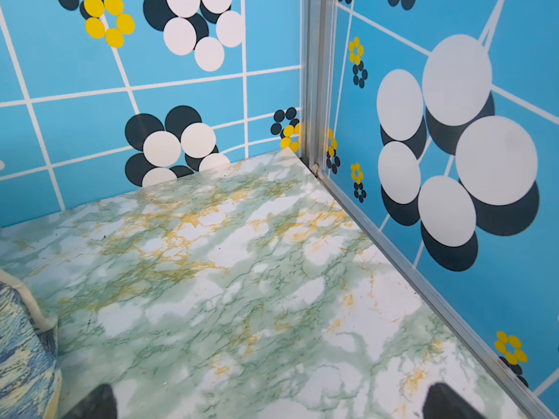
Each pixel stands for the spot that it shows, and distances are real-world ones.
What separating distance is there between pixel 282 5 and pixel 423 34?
216 mm

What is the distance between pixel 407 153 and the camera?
1.353ft

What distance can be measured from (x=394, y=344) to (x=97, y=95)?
18.20 inches

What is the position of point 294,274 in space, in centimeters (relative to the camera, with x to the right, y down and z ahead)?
(1.7, 7.2, 37.7)

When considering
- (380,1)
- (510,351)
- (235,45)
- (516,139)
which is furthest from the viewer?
(235,45)

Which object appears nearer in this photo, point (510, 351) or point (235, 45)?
point (510, 351)

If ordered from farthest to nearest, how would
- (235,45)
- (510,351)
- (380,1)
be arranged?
(235,45) > (380,1) > (510,351)

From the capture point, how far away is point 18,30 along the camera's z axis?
1.170 ft

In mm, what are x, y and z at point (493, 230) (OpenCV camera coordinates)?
(211, 21, 329)

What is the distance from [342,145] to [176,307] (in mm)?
355

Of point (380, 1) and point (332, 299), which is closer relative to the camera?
point (332, 299)

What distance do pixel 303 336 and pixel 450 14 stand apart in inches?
12.65

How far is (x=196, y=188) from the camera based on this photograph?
50.1cm

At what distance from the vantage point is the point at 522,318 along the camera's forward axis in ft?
1.056

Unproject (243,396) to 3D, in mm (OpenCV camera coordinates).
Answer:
(-32, 155, 278)

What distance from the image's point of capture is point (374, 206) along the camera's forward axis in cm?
50.3

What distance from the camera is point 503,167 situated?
0.304m

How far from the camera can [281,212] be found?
0.459 meters

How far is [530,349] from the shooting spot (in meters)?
0.322

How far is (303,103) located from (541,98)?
1.174ft

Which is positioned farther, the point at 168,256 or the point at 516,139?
the point at 168,256

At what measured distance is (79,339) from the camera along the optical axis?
313mm

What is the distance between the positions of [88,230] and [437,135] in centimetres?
45.2
